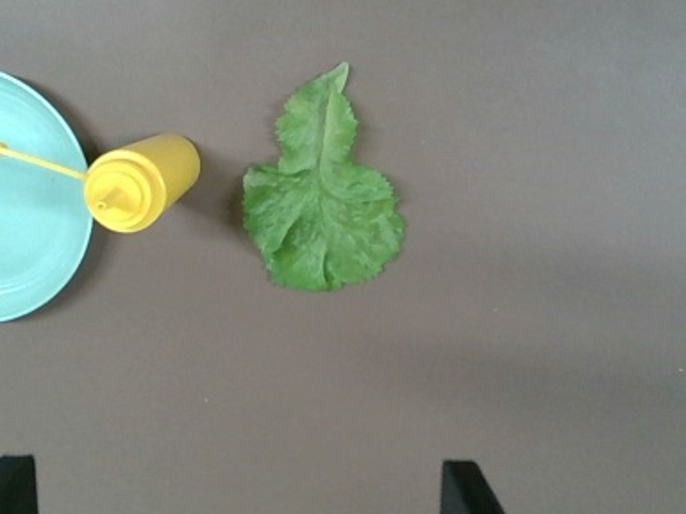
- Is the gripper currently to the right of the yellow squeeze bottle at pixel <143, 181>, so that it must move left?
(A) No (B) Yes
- (B)
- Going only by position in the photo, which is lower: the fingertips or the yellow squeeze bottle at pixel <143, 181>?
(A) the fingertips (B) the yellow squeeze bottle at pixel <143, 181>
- (A)
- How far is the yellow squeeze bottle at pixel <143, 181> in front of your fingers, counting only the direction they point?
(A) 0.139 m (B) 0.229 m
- (B)
